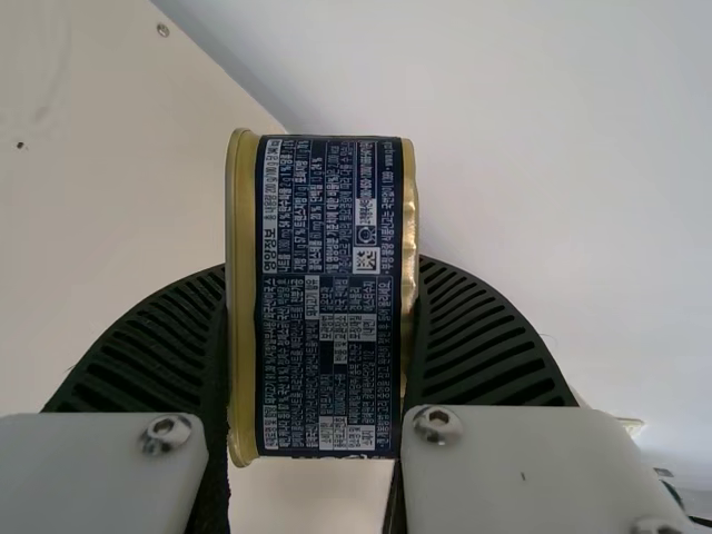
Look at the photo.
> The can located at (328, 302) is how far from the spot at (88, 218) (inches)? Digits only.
16.0
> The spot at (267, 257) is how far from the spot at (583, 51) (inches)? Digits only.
21.3
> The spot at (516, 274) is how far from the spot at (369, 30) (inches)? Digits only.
22.9
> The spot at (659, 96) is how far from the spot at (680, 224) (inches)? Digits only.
9.9
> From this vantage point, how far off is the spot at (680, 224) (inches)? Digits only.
26.5
